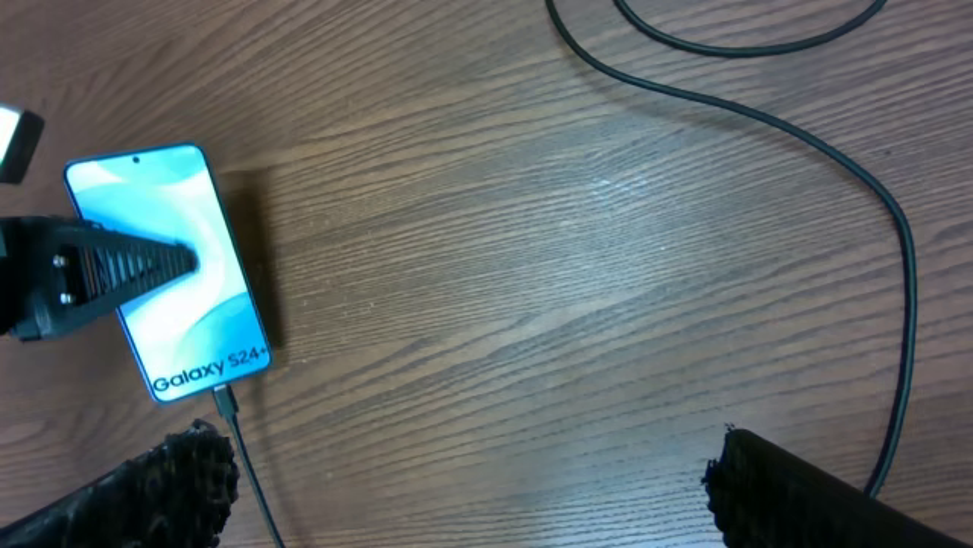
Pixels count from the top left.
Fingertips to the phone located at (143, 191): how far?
Approximately 29.5 centimeters.
